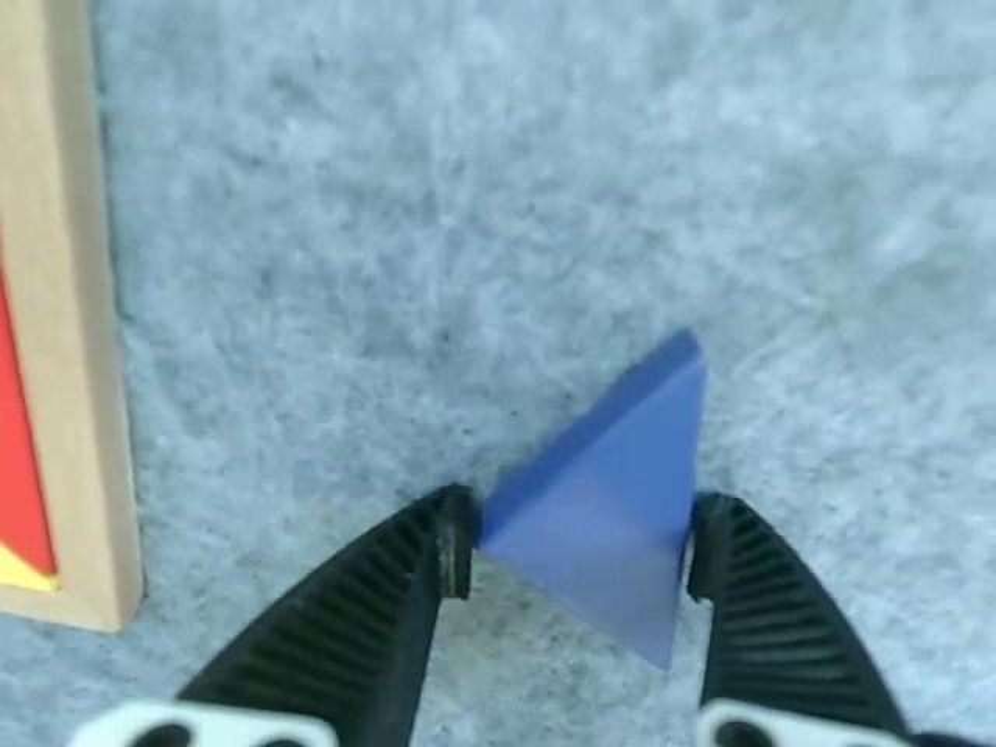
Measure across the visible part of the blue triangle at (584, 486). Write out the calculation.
True size ~ 2.9 cm
Edge pixels: (513, 476), (691, 502)
Size in pixels = sqrt((691 - 513)**2 + (502 - 476)**2) = 180 px
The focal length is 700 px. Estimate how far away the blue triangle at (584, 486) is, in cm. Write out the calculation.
Distance = focal length * true size / size in pixels = 700 * 2.9 / 180 = 11.3 cm
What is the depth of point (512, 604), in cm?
13.2
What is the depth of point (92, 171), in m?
0.091
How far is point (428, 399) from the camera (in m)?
0.109
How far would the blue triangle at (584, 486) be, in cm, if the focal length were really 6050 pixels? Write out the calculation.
Distance = focal length * true size / size in pixels = 6050 * 2.9 / 180 = 97.5 cm
